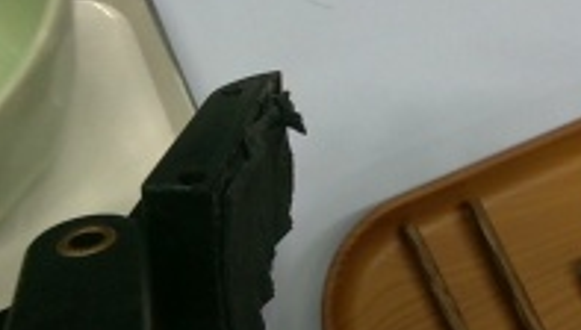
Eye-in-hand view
Looking at this photo, what's the depth of point column 511, row 4? -> approximately 22.8 centimetres
nearer the camera? point column 526, row 184 or point column 361, row 42 -> point column 526, row 184
Is point column 263, row 137 or is the small white dish seen at column 125, row 63 the farther one from the camera? -> the small white dish seen at column 125, row 63
I'm trying to figure out if point column 193, row 275 or point column 72, row 36 is closer to the camera. Which? -> point column 193, row 275
How far is point column 564, row 195 from me, looking through this camera? -> approximately 18.8 centimetres
